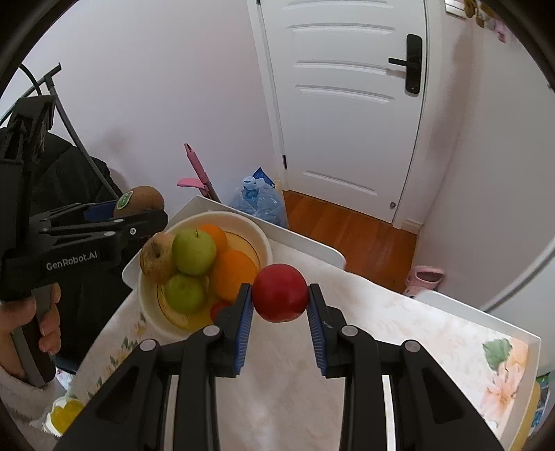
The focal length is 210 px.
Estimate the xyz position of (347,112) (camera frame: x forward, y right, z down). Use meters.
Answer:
(0.856, 0.332, -0.598)

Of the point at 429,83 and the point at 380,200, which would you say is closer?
the point at 429,83

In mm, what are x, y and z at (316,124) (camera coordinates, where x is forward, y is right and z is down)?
(1003, 207, -596)

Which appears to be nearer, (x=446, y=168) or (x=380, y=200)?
(x=446, y=168)

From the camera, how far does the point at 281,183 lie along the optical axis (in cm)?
146.7

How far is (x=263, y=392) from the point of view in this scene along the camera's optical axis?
0.18 meters

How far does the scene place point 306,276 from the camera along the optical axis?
0.27 metres

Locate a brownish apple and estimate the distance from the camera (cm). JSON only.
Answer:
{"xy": [158, 257], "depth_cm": 24.5}

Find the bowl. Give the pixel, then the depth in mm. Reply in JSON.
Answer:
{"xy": [149, 305], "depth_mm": 240}

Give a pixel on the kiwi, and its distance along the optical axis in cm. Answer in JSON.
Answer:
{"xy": [139, 201], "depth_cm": 15.2}

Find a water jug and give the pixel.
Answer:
[260,201]

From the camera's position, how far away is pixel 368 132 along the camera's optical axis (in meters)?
0.87

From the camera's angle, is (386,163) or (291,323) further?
(386,163)

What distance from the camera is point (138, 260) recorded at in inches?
11.22

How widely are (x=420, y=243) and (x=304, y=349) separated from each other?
1077 mm

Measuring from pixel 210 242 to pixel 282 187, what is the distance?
1296 millimetres

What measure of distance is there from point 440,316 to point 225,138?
102.6 centimetres

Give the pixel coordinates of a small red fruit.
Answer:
(219,309)

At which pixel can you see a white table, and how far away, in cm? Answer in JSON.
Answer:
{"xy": [312, 250], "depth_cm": 27.2}

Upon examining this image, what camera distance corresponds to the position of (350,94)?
775 millimetres

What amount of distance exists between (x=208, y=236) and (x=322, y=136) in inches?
40.38

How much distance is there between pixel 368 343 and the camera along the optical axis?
0.06 m

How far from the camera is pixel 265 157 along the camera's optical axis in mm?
1244
